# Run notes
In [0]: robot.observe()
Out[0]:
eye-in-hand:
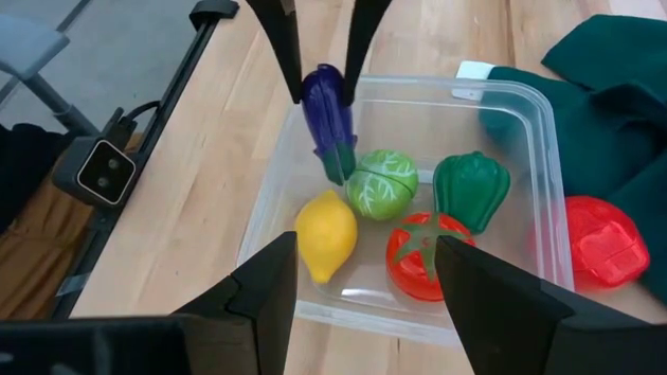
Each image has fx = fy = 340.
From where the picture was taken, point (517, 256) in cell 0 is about 23.8 cm away.
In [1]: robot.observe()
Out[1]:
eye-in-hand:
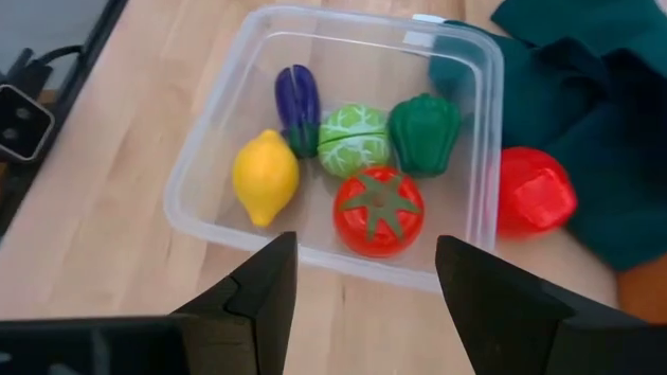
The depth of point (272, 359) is 7.6 cm.
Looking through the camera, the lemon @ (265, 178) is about 21.4 cm away.
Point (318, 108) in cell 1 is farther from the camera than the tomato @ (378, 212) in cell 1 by 5.0 cm.
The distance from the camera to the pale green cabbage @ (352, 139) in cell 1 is 22.0 cm.
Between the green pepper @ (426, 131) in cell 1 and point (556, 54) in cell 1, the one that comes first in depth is the green pepper @ (426, 131) in cell 1.
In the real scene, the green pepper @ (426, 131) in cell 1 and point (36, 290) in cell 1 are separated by 28.0 cm, point to point.
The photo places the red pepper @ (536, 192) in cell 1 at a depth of 19.2 cm.
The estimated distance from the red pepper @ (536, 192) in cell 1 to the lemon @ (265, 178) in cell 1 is 15.7 cm.
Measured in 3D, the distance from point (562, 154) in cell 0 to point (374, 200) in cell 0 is 14.2 cm.
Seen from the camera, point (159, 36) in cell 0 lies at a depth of 166.4 cm.
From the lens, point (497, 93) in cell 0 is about 22.6 cm away.
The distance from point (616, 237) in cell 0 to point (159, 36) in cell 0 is 194.0 cm.
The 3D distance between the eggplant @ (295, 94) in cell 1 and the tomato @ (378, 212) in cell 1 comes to 10.6 cm.
